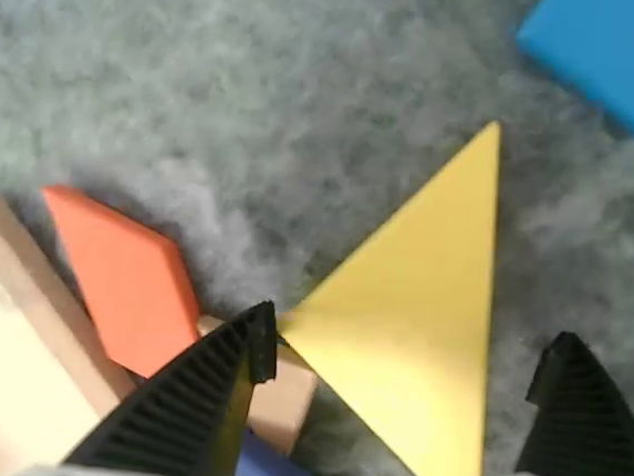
**For this image, determine the depth of the spot at (x=130, y=345).**
13.6 centimetres

**For this image, determine the depth of the yellow triangle seen at (x=421, y=297).**
11.2 centimetres

**For this image, determine the depth of the spot at (x=633, y=390).**
11.7 centimetres

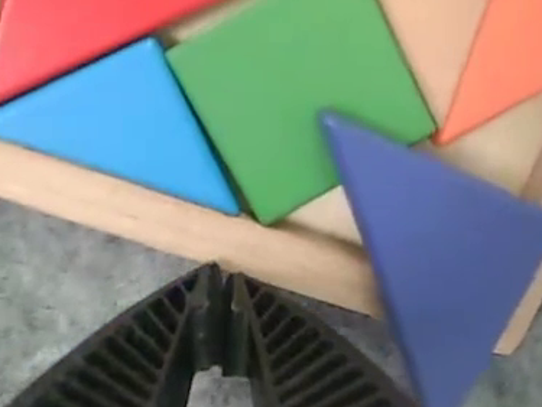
**For this image, determine the depth of the spot at (x=25, y=36).**
10.8 centimetres

**For this image, determine the depth of the light blue triangle seen at (x=112, y=126).**
11.4 centimetres

**For this image, determine the depth of the dark blue triangle seen at (x=435, y=243).**
12.1 centimetres

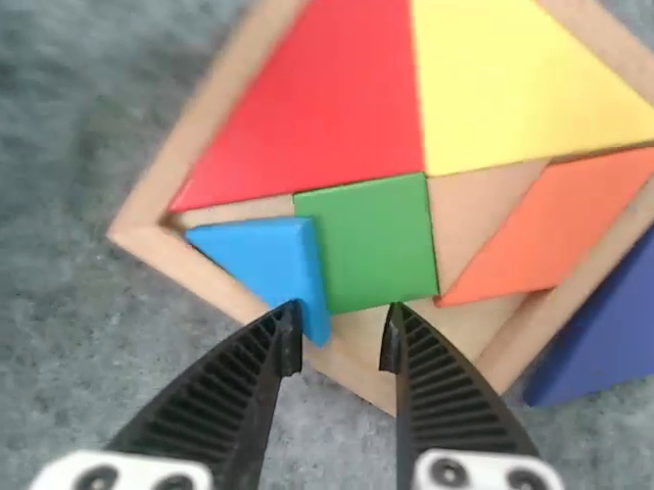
**For this image, determine the depth of the green square seen at (x=368, y=246).**
13.0 centimetres

**For this image, determine the depth of the spot at (x=101, y=315).**
13.7 centimetres

**For this image, determine the depth of the yellow triangle seen at (x=501, y=83).**
12.4 centimetres

